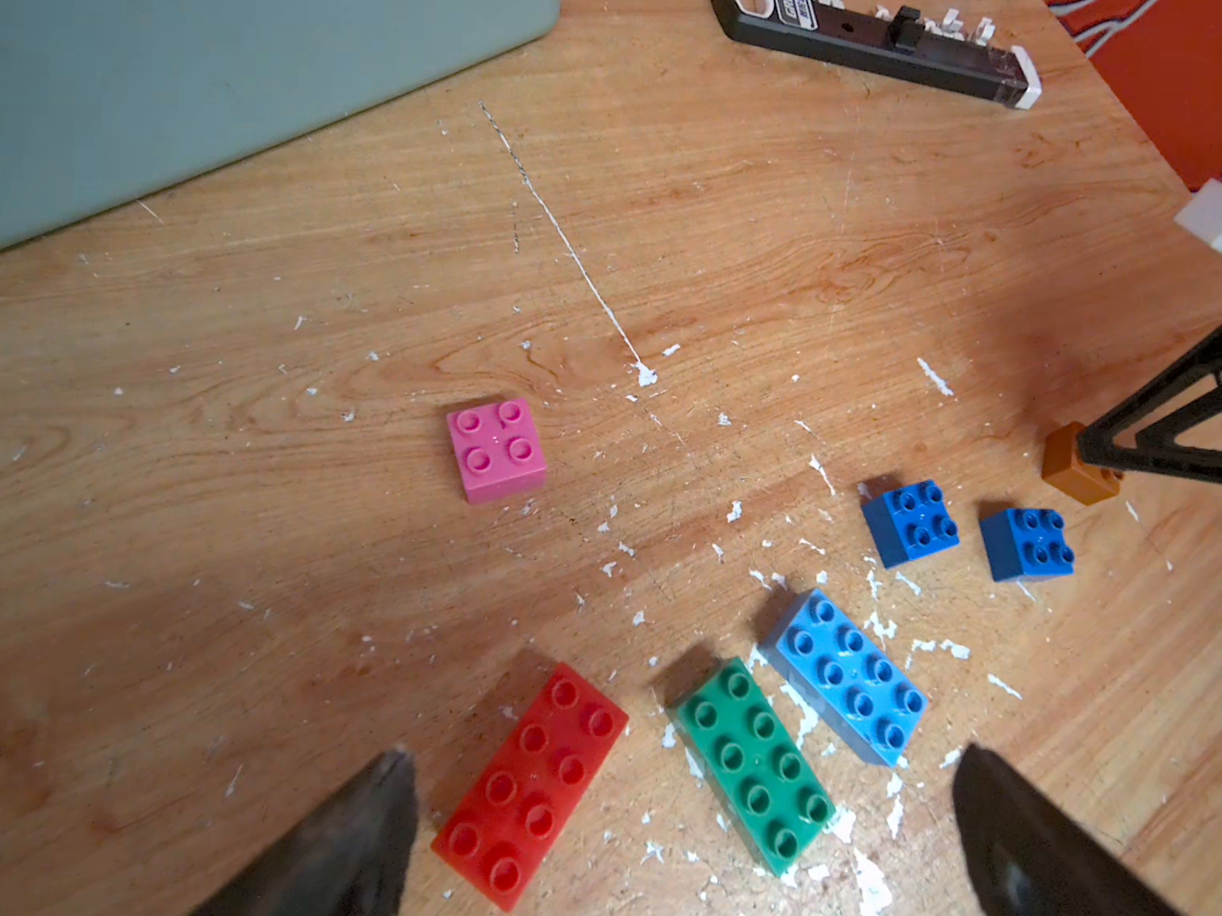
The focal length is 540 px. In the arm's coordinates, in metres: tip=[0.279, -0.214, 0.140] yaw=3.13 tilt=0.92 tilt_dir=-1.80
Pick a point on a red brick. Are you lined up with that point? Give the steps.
Red brick: pixel (531, 782)
Going straight down, the gripper lands at: (597, 752)
Error right in the image ≈ -0.022 m
Error up in the image ≈ -0.007 m
Image right, in the arm's axes = (cos(yaw), sin(yaw)) = (cos(3.13), sin(3.13)) = (-1.000, 0.012)
Image up, in the arm's axes = (-sin(yaw), cos(yaw)) = (-0.012, -1.000)
Move = error right · image right + error up · image up = -0.022 · (-1.000, 0.012) + (-0.007) · (-0.012, -1.000) = (0.022, 0.007) m
New position = tip + move = (0.279, -0.214) + (0.022, 0.007) = (0.301, -0.207) m
Length of the move = √(0.022² + 0.007²) = 0.023 m
Lined up (within 0.02 m)? 0.023 ≥ 0.02, so no
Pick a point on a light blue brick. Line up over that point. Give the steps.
Light blue brick: pixel (848, 674)
Going straight down, the gripper lands at: (597, 752)
Error right in the image ≈ 0.102 m
Error up in the image ≈ 0.026 m
Image right, in the arm's axes = (cos(yaw), sin(yaw)) = (cos(3.13), sin(3.13)) = (-1.000, 0.012)
Image up, in the arm's axes = (-sin(yaw), cos(yaw)) = (-0.012, -1.000)
Move = error right · image right + error up · image up = 0.102 · (-1.000, 0.012) + 0.026 · (-0.012, -1.000) = (-0.102, -0.025) m
New position = tip + move = (0.279, -0.214) + (-0.102, -0.025) = (0.177, -0.239) m
Length of the move = √((-0.102)² + (-0.025)²) = 0.105 m
Lined up before moving (within 0.02 m)? 0.105 ≥ 0.02, so no
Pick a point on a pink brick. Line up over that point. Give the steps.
Pink brick: pixel (497, 449)
Going straight down, the gripper lands at: (597, 752)
Error right in the image ≈ -0.046 m
Error up in the image ≈ 0.103 m
Image right, in the arm's axes = (cos(yaw), sin(yaw)) = (cos(3.13), sin(3.13)) = (-1.000, 0.012)
Image up, in the arm's axes = (-sin(yaw), cos(yaw)) = (-0.012, -1.000)
Move = error right · image right + error up · image up = -0.046 · (-1.000, 0.012) + 0.103 · (-0.012, -1.000) = (0.045, -0.104) m
New position = tip + move = (0.279, -0.214) + (0.045, -0.104) = (0.324, -0.318) m
Length of the move = √(0.045² + (-0.104)²) = 0.113 m
Lined up before moving (within 0.02 m)? 0.113 ≥ 0.02, so no
